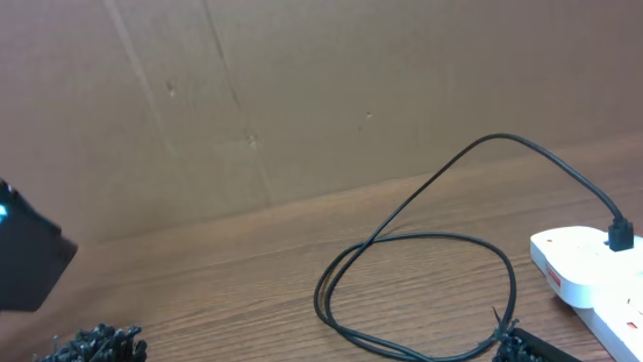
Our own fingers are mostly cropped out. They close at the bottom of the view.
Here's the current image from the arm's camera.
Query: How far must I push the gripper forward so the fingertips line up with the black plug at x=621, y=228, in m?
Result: Estimated 0.162 meters.
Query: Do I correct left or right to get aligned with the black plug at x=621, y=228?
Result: Easy: right.
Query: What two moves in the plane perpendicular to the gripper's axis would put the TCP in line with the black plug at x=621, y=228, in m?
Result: Go 0.212 meters to the right and 0.051 meters down.
